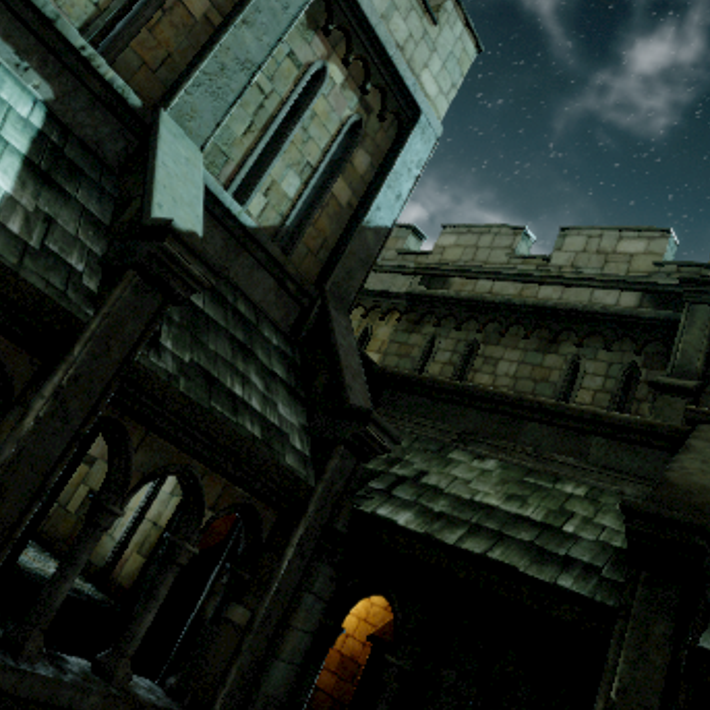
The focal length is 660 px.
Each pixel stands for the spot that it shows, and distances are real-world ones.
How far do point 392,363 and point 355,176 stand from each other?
6.11m

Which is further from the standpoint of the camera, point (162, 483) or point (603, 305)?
point (162, 483)

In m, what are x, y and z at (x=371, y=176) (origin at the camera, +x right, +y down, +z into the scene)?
(0.24, -2.67, 9.58)

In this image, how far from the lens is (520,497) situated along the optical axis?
7.41 m

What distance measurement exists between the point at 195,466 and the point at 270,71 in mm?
4800

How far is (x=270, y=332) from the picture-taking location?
8044 mm

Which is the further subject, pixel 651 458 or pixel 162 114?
pixel 651 458

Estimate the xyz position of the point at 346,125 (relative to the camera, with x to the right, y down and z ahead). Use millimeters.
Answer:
(-120, -3246, 8956)

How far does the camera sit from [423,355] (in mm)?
14421

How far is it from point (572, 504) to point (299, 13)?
6483 millimetres

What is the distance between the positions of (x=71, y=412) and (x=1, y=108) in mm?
2553

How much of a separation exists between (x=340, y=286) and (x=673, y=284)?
21.3 feet

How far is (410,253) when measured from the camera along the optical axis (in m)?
16.0

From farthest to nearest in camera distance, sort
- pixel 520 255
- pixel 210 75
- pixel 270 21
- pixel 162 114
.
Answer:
1. pixel 520 255
2. pixel 270 21
3. pixel 210 75
4. pixel 162 114

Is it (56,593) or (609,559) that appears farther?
(609,559)

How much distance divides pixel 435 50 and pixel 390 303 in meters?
6.71

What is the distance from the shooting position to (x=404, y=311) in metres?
15.3

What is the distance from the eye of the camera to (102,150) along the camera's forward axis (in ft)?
21.0

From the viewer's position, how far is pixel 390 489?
25.7 feet

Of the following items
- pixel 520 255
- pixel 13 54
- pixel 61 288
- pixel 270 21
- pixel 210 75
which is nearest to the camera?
pixel 61 288

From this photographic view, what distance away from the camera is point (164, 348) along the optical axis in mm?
5865

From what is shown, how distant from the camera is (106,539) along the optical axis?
14730mm

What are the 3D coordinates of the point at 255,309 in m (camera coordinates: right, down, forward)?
(-1.20, -0.58, 7.97)
